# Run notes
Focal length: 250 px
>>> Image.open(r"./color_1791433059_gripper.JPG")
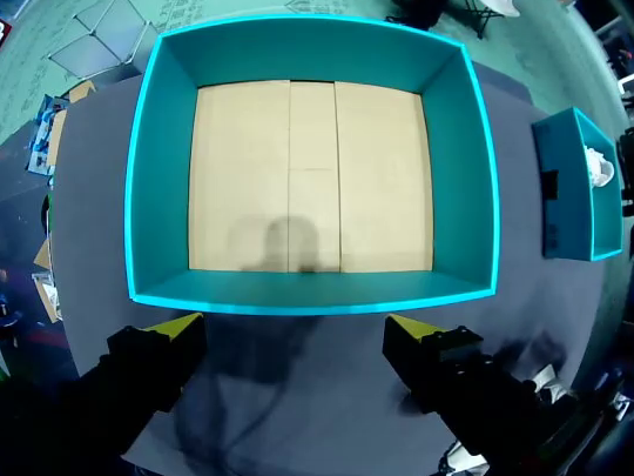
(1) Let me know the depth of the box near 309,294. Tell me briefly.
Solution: Approximately 232 millimeters.
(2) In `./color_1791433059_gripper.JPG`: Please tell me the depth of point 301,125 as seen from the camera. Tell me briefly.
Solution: It's 318 millimeters away.
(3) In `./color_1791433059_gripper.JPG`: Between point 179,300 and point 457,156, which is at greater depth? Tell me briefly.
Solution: Point 457,156 is the more distant one.
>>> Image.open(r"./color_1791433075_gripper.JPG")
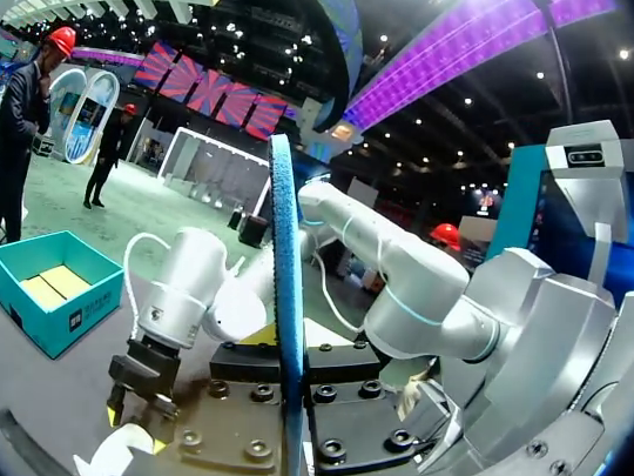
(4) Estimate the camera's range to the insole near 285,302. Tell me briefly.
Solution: Looks like 84 millimeters.
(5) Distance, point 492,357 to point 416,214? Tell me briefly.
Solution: Close to 7153 millimeters.
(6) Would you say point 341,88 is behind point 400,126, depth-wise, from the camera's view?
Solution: Nope
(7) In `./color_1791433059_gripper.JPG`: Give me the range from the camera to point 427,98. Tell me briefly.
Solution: 310 millimeters, roughly.
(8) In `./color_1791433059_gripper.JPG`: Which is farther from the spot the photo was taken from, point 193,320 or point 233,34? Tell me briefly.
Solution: That would be point 233,34.
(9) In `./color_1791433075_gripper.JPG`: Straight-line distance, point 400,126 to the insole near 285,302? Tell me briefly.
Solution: Looks like 7774 millimeters.
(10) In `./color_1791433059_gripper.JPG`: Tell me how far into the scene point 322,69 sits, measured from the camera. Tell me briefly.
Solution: Around 286 millimeters.
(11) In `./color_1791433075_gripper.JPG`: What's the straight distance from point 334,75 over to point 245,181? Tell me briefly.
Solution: roughly 3817 millimeters
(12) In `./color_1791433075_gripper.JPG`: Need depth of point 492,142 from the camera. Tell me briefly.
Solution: It's 5295 millimeters away.
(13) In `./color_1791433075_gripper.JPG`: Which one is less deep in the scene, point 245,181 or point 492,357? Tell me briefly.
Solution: Should be point 492,357.
